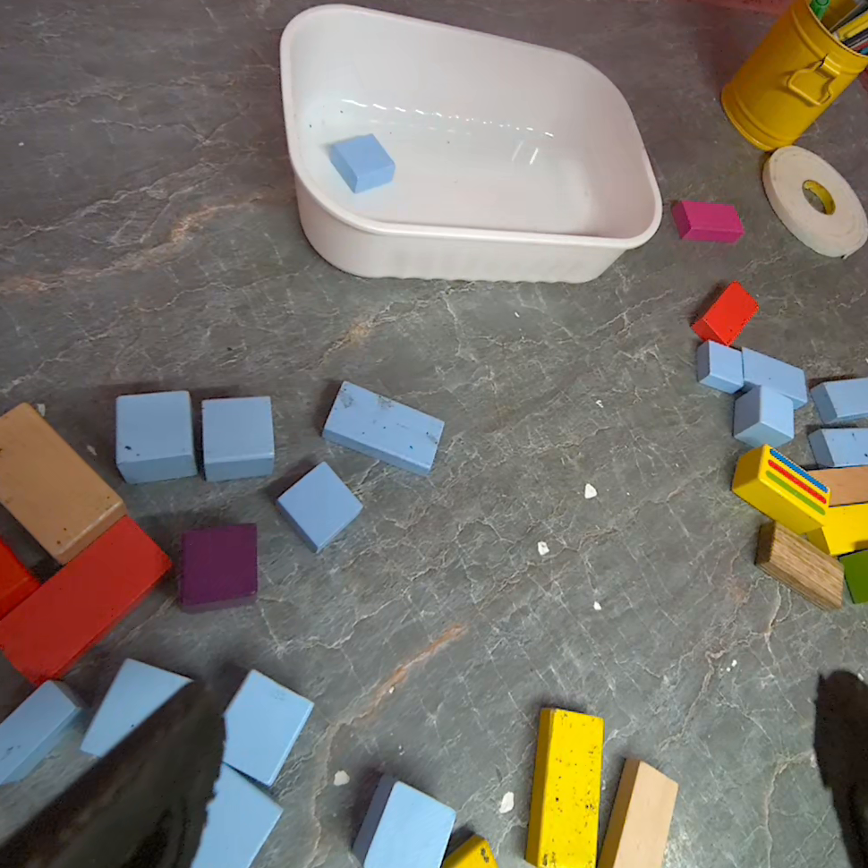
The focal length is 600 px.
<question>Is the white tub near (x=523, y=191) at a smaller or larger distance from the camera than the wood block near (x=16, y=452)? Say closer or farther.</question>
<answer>Farther.</answer>
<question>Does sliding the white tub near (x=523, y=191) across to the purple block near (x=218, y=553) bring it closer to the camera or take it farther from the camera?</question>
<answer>Closer.</answer>
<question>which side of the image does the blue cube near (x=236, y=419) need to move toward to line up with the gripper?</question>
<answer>Right.</answer>
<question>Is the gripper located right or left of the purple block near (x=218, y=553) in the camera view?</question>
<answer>Right.</answer>
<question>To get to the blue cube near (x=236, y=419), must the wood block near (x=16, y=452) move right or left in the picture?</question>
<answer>Right.</answer>
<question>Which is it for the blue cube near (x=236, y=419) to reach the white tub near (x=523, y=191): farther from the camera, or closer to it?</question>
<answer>Farther.</answer>
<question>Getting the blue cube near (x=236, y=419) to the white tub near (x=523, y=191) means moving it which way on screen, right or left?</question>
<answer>Right.</answer>
